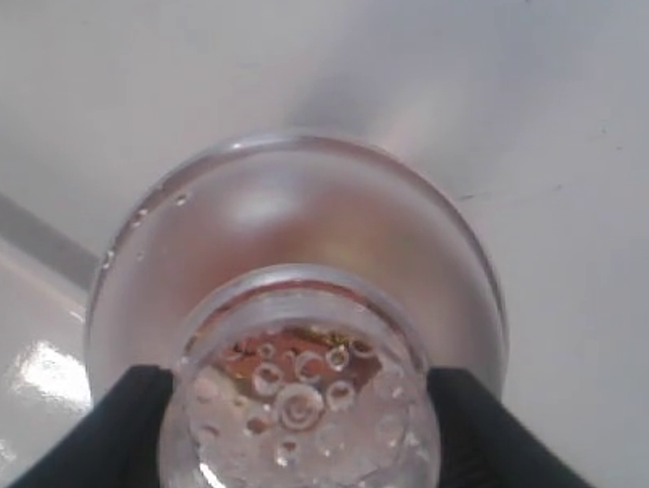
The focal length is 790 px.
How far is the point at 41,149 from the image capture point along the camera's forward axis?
32.4 centimetres

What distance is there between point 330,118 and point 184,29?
0.232 feet

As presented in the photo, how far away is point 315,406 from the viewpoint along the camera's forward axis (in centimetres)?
10.8

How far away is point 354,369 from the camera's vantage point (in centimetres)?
10.8

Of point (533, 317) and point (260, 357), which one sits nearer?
point (260, 357)

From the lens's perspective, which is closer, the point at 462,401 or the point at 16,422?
the point at 462,401

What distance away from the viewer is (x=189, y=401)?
0.343ft

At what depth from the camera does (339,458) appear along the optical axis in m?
0.11

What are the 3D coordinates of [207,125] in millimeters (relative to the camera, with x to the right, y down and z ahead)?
(-48, -49, 324)

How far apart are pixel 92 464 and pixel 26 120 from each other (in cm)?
26.9

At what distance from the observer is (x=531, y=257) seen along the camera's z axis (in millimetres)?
327

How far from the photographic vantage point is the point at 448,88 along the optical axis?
32.5cm

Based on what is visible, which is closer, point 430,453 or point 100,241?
point 430,453

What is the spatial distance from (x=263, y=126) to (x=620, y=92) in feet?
0.47

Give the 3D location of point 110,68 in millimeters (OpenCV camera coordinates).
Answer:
(-89, -73, 323)

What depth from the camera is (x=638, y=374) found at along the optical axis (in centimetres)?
32.9

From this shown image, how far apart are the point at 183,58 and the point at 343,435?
0.25 meters

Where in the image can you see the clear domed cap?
(294,437)
